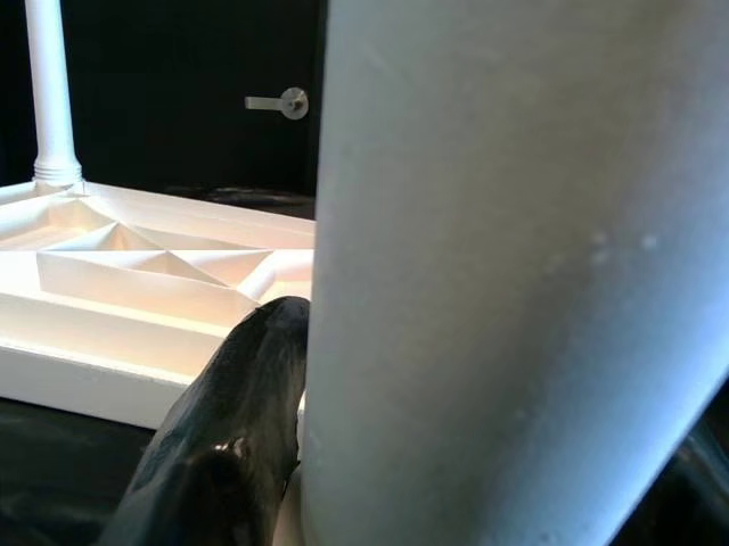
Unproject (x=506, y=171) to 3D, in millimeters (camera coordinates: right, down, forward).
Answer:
(15, -10, 48)

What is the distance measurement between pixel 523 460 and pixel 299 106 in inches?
34.38

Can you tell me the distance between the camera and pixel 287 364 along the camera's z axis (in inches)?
2.90

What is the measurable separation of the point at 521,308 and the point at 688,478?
0.034 metres

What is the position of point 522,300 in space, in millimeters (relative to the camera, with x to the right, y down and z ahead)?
(18, 4, 52)

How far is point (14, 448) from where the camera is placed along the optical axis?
0.727 ft

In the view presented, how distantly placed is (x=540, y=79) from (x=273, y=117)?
892 mm

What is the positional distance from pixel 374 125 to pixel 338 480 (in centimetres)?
4.7

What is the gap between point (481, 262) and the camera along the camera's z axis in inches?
2.05

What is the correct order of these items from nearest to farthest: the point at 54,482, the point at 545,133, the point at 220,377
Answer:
the point at 545,133, the point at 220,377, the point at 54,482

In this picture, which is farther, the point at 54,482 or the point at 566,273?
the point at 54,482

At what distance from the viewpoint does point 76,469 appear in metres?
0.216

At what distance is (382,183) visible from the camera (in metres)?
0.055

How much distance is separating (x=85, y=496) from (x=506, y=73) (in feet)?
0.804

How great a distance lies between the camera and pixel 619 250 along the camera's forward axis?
1.90 inches

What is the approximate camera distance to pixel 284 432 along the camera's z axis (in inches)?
2.73

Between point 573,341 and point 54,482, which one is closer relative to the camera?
point 573,341

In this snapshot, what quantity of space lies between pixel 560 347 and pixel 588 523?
0.027 m

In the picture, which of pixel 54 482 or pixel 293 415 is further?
pixel 54 482

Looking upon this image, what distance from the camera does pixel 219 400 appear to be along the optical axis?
0.205ft

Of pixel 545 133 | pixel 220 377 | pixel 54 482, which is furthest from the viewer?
pixel 54 482

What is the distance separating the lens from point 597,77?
4.4cm

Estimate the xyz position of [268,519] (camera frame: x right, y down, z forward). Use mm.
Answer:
(-14, 35, 63)
